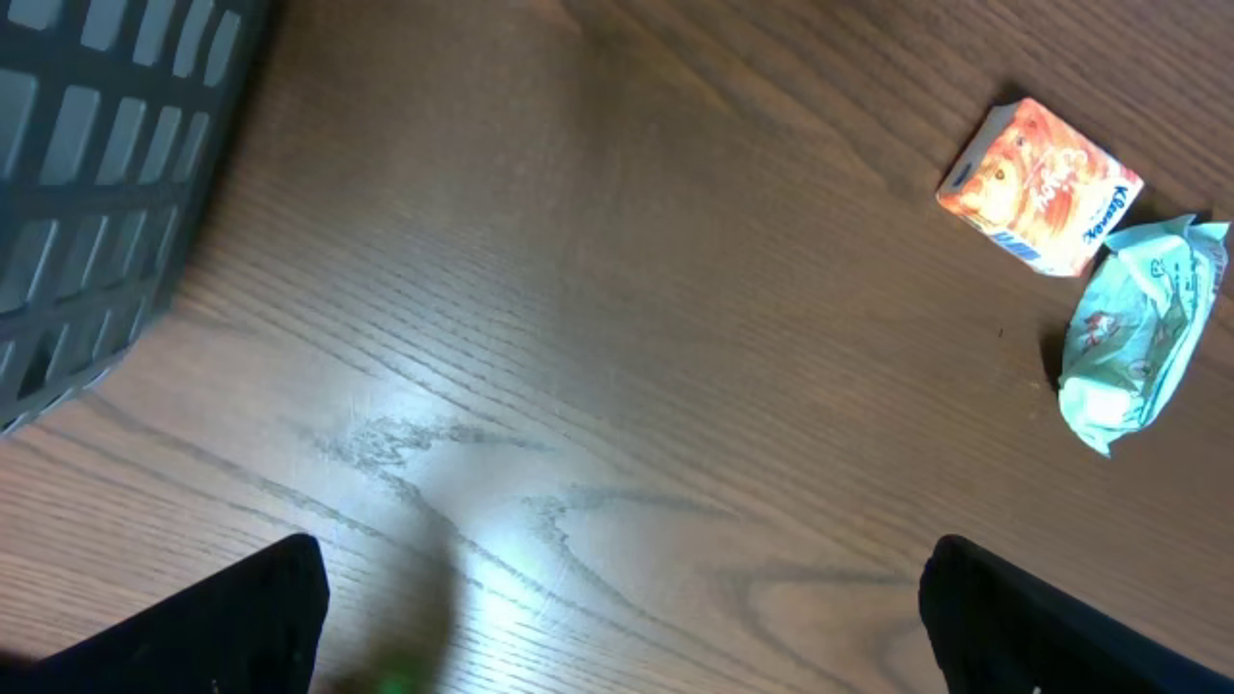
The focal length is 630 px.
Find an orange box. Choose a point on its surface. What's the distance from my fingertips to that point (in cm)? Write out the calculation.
Where the fingertips would meet: pixel (615, 569), depth ≈ 9.5 cm
Orange box: pixel (1038, 189), depth ≈ 28.0 cm
Ahead = object depth − fingertip depth = 28.0 − 9.5 = 18.5 cm
Right of the fingertips ≈ 18.9 cm
Down from the fingertips ≈ -10.5 cm
Distance = √(ahead² + right² + down²) = √(18.5² + 18.9² + (-10.5)²) = 28.5 cm
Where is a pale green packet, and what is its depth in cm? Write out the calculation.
Pixel: (1150, 295)
Opposite edges: (1086, 442), (1185, 216)
Size in pixels = √((1185 − 1086)² + (442 − 216)²) = 247 px
Actual size ≈ 12.1 cm
Depth = focal length × actual size / size in pixels = 630 × 12.1 / 247 = 30.9 cm
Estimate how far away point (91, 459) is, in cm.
28.5
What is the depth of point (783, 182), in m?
0.295
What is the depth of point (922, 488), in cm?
34.2
